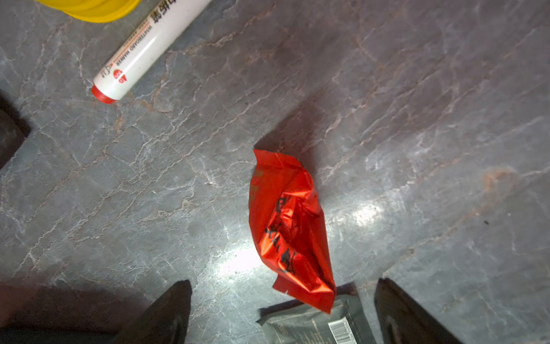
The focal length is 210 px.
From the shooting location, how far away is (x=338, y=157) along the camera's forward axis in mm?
144

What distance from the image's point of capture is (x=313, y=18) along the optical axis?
0.124 m

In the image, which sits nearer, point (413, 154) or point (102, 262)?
point (413, 154)

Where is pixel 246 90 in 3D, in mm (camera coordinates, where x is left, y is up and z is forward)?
(19, 50, 140)

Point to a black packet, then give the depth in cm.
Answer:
[321,334], 18.3 cm

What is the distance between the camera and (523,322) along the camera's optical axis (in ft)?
0.533

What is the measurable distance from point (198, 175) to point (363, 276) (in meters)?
0.150

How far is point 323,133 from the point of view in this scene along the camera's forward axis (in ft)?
0.463

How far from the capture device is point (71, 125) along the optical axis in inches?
6.32

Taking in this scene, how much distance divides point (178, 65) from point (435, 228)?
0.680 feet

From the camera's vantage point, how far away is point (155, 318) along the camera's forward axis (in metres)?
0.072

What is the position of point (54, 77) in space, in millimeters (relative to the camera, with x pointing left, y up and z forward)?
(155, 61, 152)

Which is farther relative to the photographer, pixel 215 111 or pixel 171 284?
pixel 171 284

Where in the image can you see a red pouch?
[288,224]

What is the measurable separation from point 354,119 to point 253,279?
144 millimetres

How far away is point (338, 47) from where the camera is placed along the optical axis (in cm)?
12.7

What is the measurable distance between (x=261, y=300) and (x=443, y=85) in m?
0.201

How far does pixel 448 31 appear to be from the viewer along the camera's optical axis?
0.387ft

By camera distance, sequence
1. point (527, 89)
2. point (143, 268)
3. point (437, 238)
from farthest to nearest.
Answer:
1. point (143, 268)
2. point (437, 238)
3. point (527, 89)
